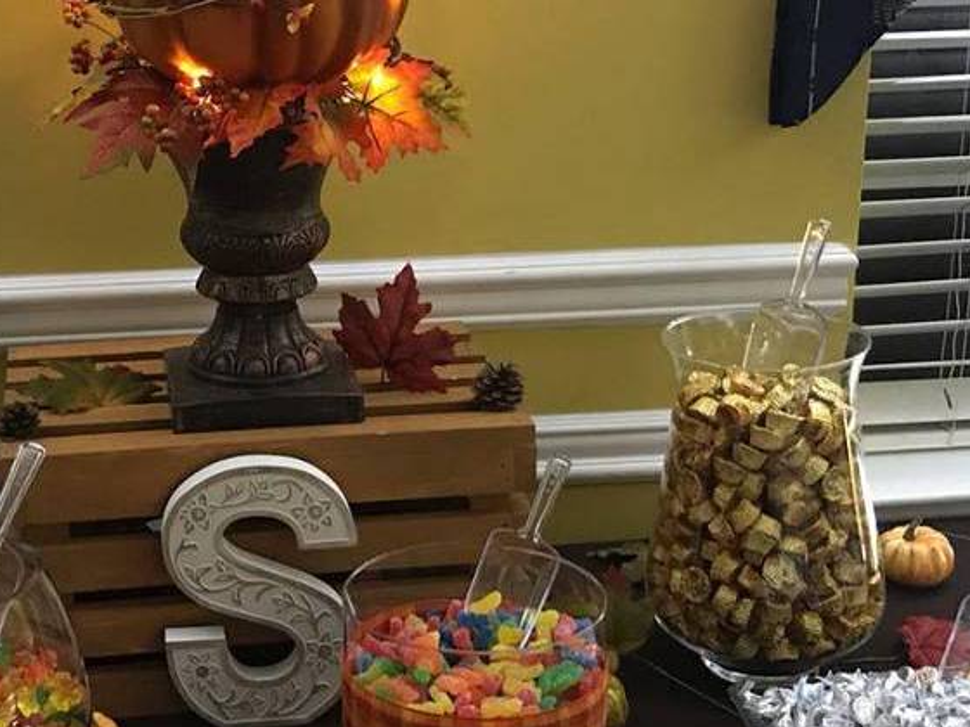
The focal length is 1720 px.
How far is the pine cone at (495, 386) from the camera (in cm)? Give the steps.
Edge pixels: (473, 386), (525, 386)
True size ~ 3.8 cm
Apparent size = 525 - 473 = 52 px
Depth = focal length * true size / apparent size = 1720 * 3.8 / 52 = 125.7 cm
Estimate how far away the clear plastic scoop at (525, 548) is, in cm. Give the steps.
Edge pixels: (570, 463), (499, 604)
True size ~ 10.6 cm
Apparent size = sqrt((570 - 499)**2 + (604 - 463)**2) = 158 px
Depth = focal length * true size / apparent size = 1720 * 10.6 / 158 = 115.4 cm
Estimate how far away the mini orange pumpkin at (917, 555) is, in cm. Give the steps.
Edge pixels: (880, 555), (955, 555)
True size ~ 6.3 cm
Apparent size = 955 - 880 = 75 px
Depth = focal length * true size / apparent size = 1720 * 6.3 / 75 = 144.5 cm
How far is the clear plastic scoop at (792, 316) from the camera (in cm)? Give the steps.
Edge pixels: (810, 221), (805, 369)
True size ~ 11.3 cm
Apparent size = sqrt((810 - 805)**2 + (369 - 221)**2) = 148 px
Depth = focal length * true size / apparent size = 1720 * 11.3 / 148 = 131.3 cm
